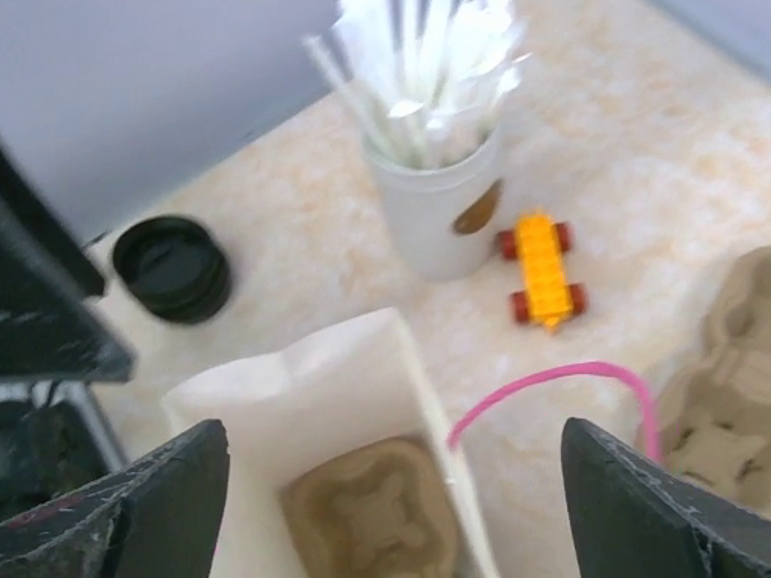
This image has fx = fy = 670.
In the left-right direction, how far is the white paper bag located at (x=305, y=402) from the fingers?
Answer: 5.1 centimetres left
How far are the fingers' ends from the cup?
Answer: 37.9 centimetres
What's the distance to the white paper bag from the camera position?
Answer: 34.1 centimetres
